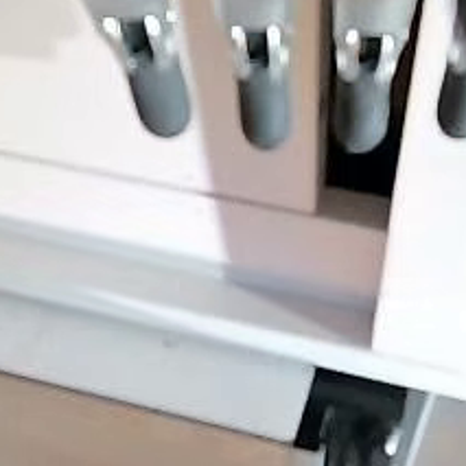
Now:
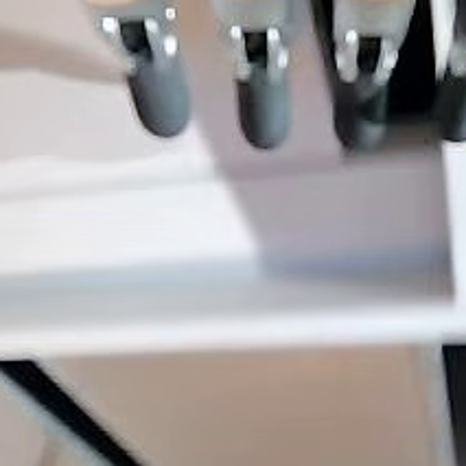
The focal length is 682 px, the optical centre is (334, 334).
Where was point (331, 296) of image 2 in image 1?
[275, 319]
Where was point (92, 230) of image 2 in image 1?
[93, 207]
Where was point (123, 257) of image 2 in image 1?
[113, 234]
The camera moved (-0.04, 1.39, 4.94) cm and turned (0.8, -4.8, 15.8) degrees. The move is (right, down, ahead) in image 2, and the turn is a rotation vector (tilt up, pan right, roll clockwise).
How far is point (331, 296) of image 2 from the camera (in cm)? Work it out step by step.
In image 1: (275, 319)
Lens distortion: small
With the camera's turn undone = (275, 319) rotated by (-0.8, 4.8, -15.8) degrees = (331, 337)
Disparity in y = 337 − 296 = 41 px
Pixels from centre = 337 − 334 = 3 px
Depth = (focal length × move down − pixels from centre × move ahead) ÷ disparity = (682 × 1.39 − 3 × 4.94) ÷ 41 = (947.98 − 14.82) ÷ 41 = 933.16 ÷ 41 = 22.8 cm
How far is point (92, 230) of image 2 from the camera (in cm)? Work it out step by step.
In image 1: (93, 207)
Lens distortion: small
With the camera's turn undone = (93, 207) rotated by (-0.8, 4.8, -15.8) degrees = (132, 281)
Disparity in y = 281 − 230 = 51 px
Pixels from centre = 281 − 334 = -53 px
Depth = (focal length × move down − pixels from centre × move ahead) ÷ disparity = (682 × 1.39 − (-53) × 4.94) ÷ 51 = (947.98 − (-261.82)) ÷ 51 = 1209.8 ÷ 51 = 23.7 cm
